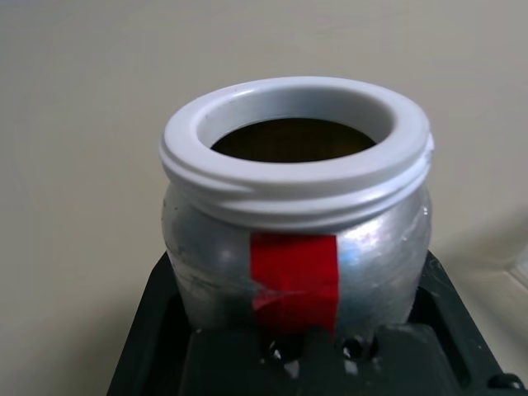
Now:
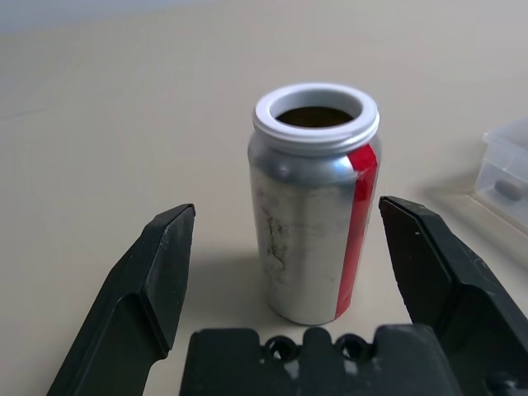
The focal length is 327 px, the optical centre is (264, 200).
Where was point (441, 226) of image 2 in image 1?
on the gripper
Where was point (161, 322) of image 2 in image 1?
on the gripper
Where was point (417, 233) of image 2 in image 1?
on the gripper
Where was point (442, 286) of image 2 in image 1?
on the gripper
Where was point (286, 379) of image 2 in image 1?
on the gripper
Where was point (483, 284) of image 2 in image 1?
on the gripper
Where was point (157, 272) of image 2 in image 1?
on the gripper
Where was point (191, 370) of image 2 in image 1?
on the gripper
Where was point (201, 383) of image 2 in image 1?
on the gripper
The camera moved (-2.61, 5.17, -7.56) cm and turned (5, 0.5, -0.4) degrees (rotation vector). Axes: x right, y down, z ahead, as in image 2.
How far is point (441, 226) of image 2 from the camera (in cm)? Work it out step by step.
In image 1: it moves with the camera, so can't triangulate
Depth: about 9.4 cm
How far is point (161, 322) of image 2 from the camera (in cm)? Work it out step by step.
In image 1: it moves with the camera, so can't triangulate
Depth: about 8.7 cm
